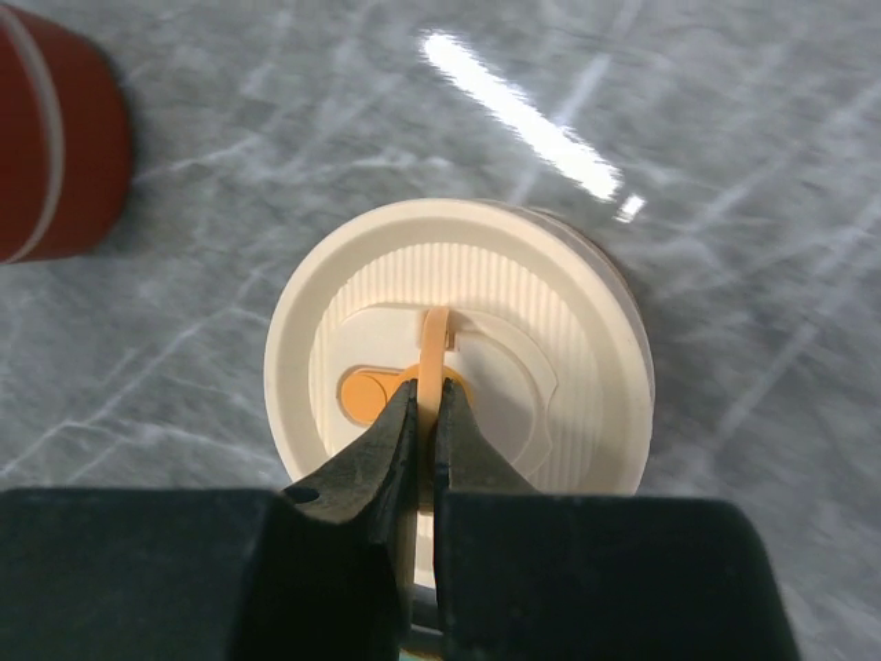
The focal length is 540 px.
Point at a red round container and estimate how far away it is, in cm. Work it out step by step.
Position in the image: (65, 137)
Edges: (66, 30), (66, 255)
Size in pixels = 255 − 30 = 225 px
True size ≈ 9.9 cm
Depth = focal length × true size ÷ size in pixels = 540 × 9.9 ÷ 225 = 23.8 cm
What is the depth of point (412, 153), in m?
0.213
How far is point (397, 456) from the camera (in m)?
0.093
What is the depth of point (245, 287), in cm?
25.1
